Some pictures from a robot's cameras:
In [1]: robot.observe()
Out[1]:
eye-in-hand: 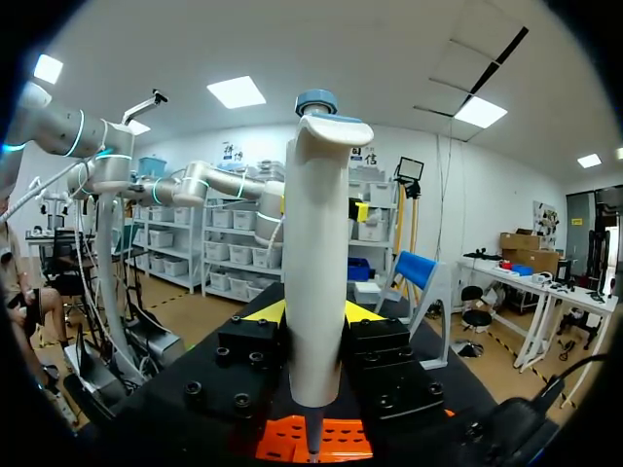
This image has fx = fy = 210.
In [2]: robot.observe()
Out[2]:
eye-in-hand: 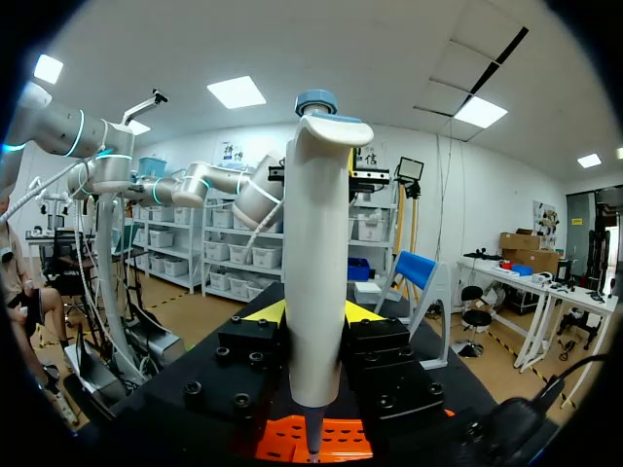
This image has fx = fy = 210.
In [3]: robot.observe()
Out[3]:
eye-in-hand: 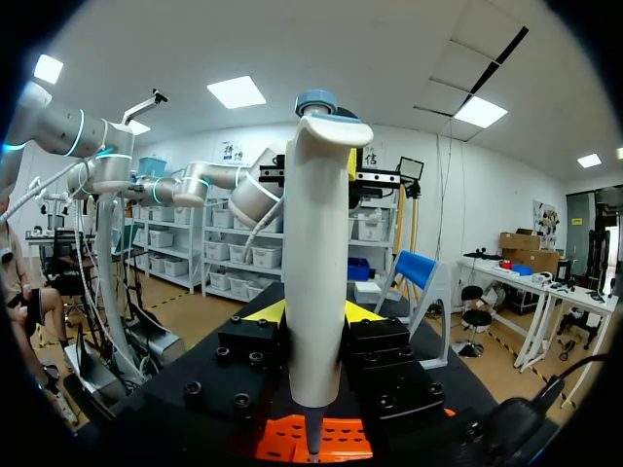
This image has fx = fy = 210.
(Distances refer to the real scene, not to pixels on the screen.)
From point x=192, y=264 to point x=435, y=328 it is 3.22 m.
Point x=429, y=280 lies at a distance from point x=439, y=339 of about 0.31 m.
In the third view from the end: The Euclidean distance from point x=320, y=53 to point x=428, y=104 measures 1.42 m.
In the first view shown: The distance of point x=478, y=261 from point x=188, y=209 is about 3.77 m.
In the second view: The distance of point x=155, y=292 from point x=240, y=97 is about 2.85 m.
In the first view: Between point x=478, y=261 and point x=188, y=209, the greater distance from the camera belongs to point x=188, y=209.
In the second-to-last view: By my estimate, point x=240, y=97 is 2.09 m from the camera.
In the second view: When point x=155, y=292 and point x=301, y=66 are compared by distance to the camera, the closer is point x=301, y=66.
